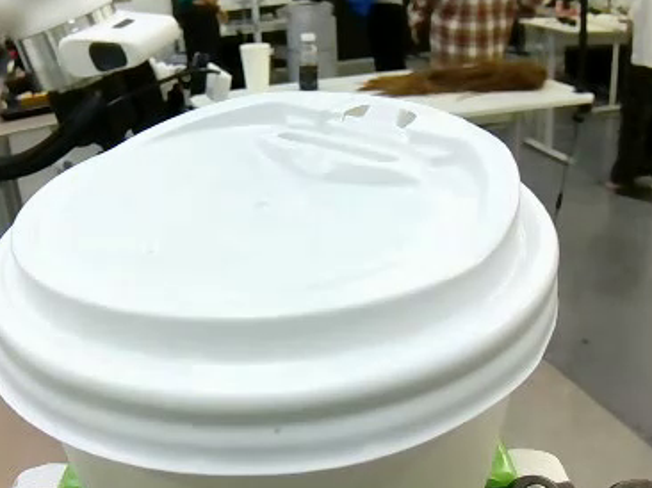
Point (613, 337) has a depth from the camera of 2.352 metres.
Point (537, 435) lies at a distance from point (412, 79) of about 1.626 metres.
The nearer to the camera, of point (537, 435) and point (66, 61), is point (66, 61).
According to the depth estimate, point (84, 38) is 0.445 metres from the camera.
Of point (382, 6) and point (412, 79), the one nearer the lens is point (412, 79).
